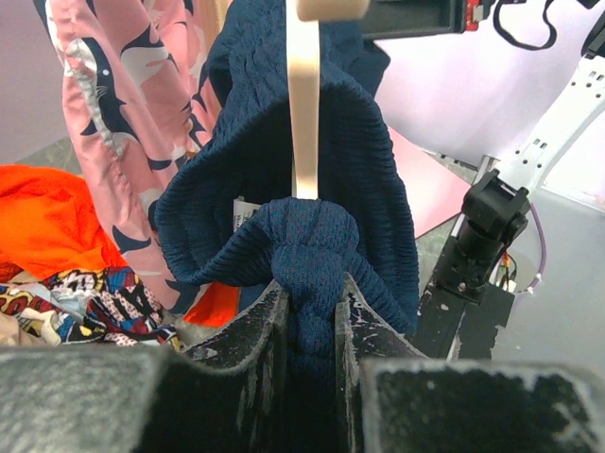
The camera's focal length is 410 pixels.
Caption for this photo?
A robot gripper holds up a piece of dark blue fabric in front of other colourful clothes.
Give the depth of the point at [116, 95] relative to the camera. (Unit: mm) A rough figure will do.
321
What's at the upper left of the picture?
It is a hanging pink fabric printed with dark and white sharks.
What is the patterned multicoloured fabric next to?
It is just below the bright orange fabric.
